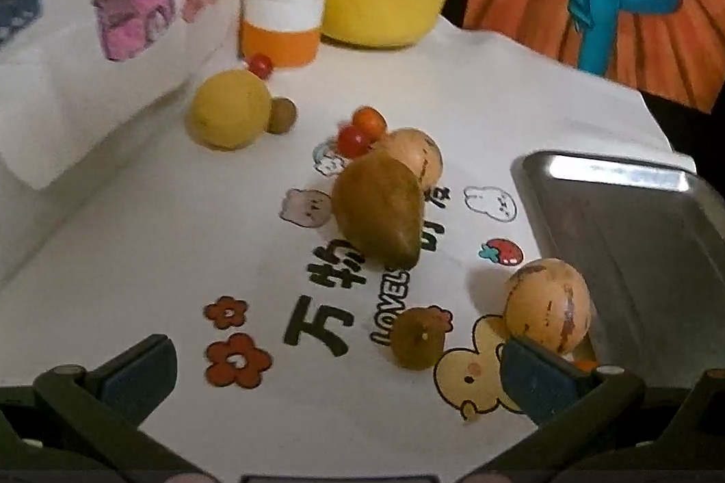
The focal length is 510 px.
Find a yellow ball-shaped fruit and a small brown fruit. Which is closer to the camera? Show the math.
Yellow ball-shaped fruit: pixel (228, 110), depth: about 34.1 cm
Small brown fruit: pixel (418, 338), depth: about 22.5 cm
Comparison: 22.5 < 34.1
Answer: small brown fruit
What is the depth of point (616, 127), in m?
0.51
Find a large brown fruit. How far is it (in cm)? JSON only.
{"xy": [379, 215], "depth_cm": 26.6}
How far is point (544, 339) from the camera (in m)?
0.23
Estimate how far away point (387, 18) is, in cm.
51.8
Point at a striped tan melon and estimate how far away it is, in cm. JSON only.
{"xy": [548, 305], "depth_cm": 23.2}
